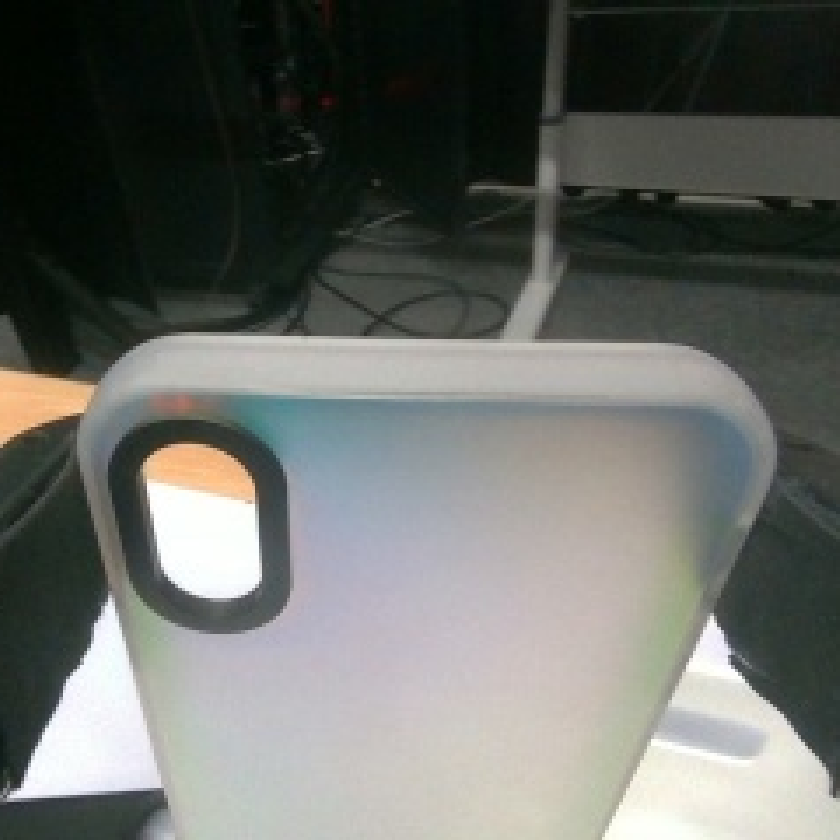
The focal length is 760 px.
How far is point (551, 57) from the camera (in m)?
1.392
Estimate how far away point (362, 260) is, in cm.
192.5
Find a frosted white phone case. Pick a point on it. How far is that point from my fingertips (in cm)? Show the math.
Where the fingertips would meet: at (384, 462), depth: about 11.2 cm
Frosted white phone case: at (439, 593), depth: about 8.0 cm
Ahead = object depth - fingertip depth = 8.0 - 11.2 = -3.2 cm
Right of the fingertips: about 0.3 cm
Down from the fingertips: about 1.2 cm
Straight-line distance = sqrt(ahead^2 + right^2 + down^2) = sqrt((-3.2)^2 + 0.3^2 + 1.2^2) = 3.4 cm
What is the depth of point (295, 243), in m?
1.796
